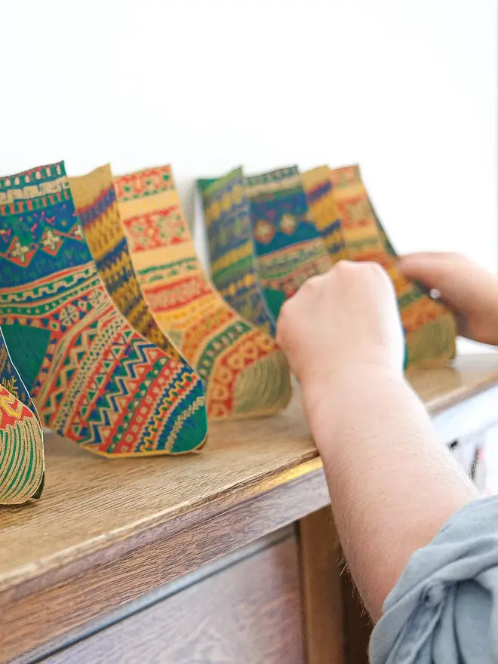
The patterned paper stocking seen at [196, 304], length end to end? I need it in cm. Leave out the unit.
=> 18.5
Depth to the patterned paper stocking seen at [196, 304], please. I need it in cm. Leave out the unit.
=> 70.7
